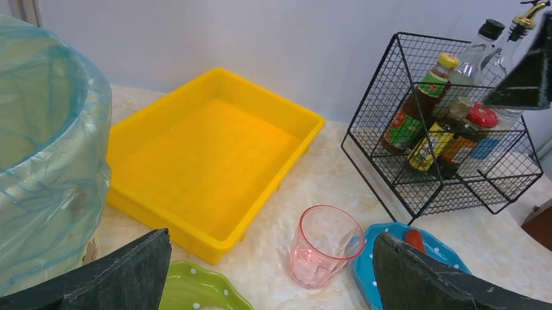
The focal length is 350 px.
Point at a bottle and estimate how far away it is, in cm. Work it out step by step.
Location: (420, 101)
Opposite edges: (388, 151), (452, 55)
Size in the image = sqrt((452 - 388)**2 + (151 - 55)**2) = 115 px
Physical size ~ 19.2 cm
Depth = focal length * physical size / size in the image = 350 * 19.2 / 115 = 58.4 cm
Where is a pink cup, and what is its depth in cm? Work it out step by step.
Location: (329, 235)
Opposite edges: (290, 273), (349, 215)
Size in the image = sqrt((349 - 290)**2 + (273 - 215)**2) = 83 px
Physical size ~ 10.8 cm
Depth = focal length * physical size / size in the image = 350 * 10.8 / 83 = 45.5 cm
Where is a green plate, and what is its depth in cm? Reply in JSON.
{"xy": [196, 287], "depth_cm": 41.8}
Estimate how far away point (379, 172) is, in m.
0.64
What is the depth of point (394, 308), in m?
0.12
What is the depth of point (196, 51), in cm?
67.4
